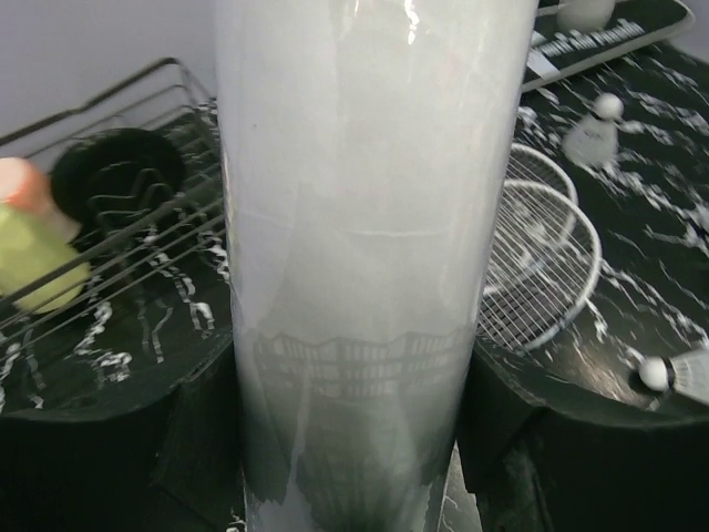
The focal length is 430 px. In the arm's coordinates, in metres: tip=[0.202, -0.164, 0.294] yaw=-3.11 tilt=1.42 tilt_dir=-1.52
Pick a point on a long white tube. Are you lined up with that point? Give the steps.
Long white tube: pixel (368, 110)
Spot straight below the gripper: (350, 326)
Offset right in the picture: about 0.014 m
Offset up in the picture: about 0.003 m
Picture right, in the arm's axes = (cos(yaw), sin(yaw)) = (cos(-3.11), sin(-3.11)) = (-1.000, -0.032)
Picture up, in the arm's axes = (-sin(yaw), cos(yaw)) = (0.032, -1.000)
Move = offset right * picture right + offset up * picture up = 0.014 * (-1.000, -0.032) + 0.003 * (0.032, -1.000) = (-0.014, -0.003) m
Goal = tip + move = (0.202, -0.164) + (-0.014, -0.003) = (0.188, -0.167) m
Length of the move = sqrt((-0.014)^2 + (-0.003)^2) = 0.014 m
Lined up (within 0.02 m)? 0.014 < 0.02, so yes
